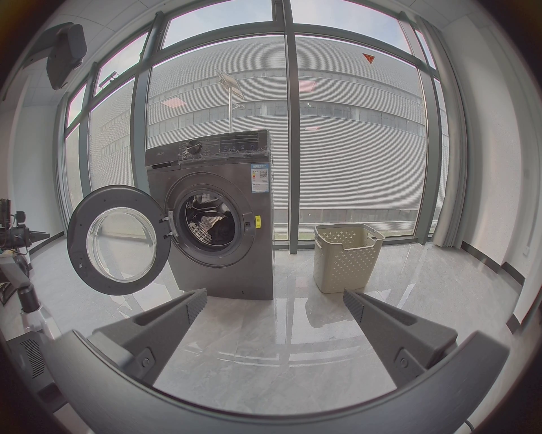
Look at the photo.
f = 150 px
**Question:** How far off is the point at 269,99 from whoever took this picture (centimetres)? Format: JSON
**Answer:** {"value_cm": 96.1}

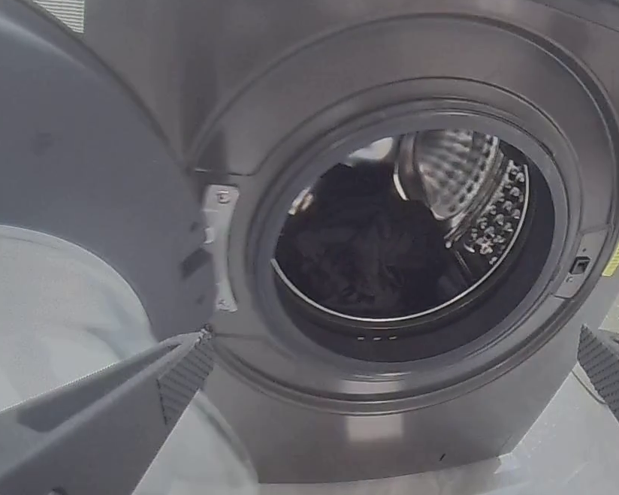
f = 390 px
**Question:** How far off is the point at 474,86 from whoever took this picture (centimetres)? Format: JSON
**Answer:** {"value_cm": 25.6}

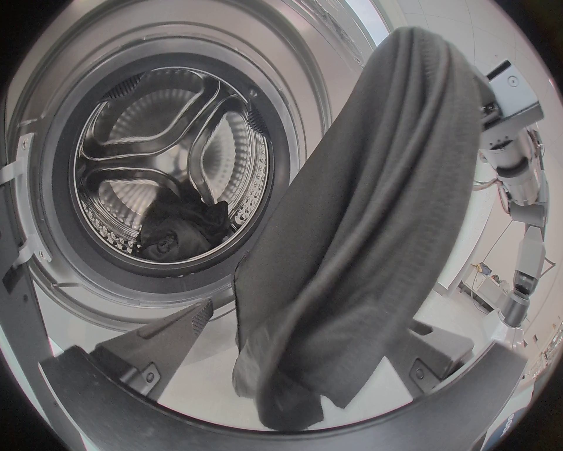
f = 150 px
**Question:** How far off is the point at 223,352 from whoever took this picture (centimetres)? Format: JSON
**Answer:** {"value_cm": 34.8}

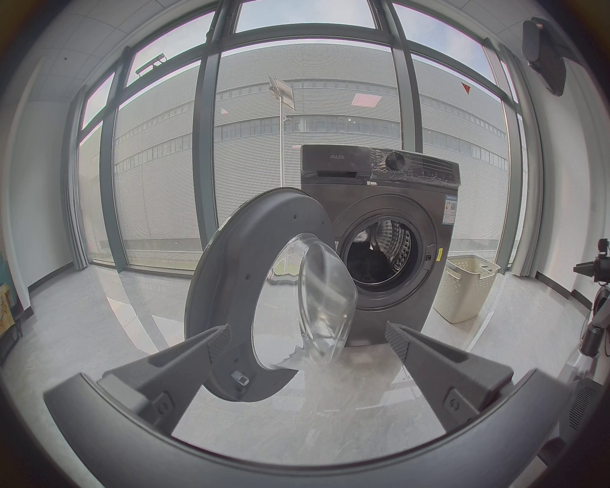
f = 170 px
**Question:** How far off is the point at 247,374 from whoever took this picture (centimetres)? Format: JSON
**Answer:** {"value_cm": 20.1}

